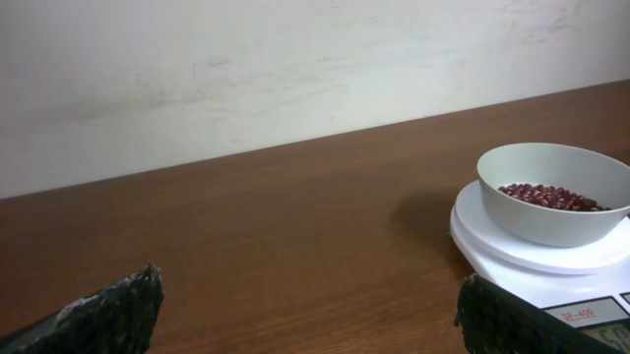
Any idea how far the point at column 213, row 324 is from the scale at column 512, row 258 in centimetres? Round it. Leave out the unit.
27

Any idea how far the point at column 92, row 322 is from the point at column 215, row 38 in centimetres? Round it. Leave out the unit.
54

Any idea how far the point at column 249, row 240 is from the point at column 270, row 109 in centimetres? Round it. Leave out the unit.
29

